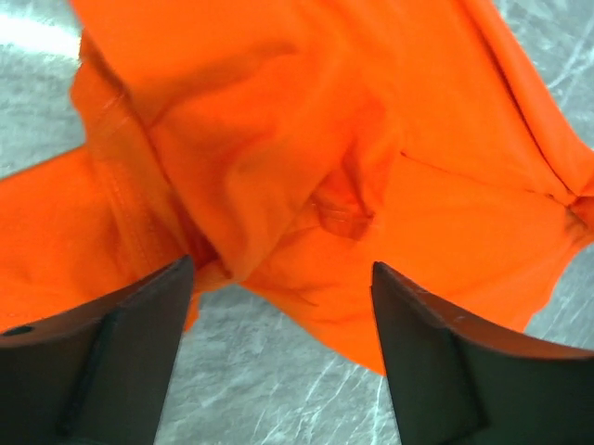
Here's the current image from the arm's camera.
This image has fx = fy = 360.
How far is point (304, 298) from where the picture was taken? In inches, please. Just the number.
10.3

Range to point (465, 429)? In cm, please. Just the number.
7.0

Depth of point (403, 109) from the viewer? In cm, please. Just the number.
25.6

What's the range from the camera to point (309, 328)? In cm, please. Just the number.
27.6

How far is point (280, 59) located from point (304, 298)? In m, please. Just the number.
0.159

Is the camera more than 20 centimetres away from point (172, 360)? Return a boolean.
False

